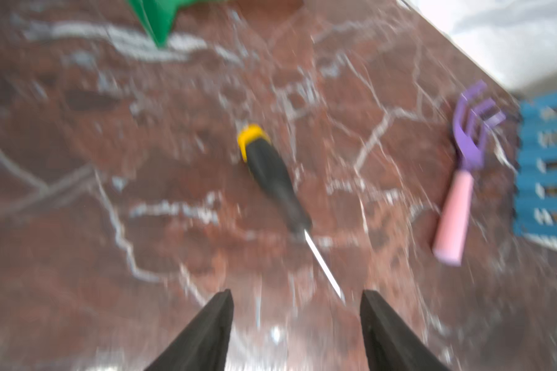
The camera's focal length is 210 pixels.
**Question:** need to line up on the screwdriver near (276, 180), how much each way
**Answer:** Left: 0.6 in and up: 0.8 in.

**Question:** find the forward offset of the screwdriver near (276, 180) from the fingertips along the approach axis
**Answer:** ~3.0 in.

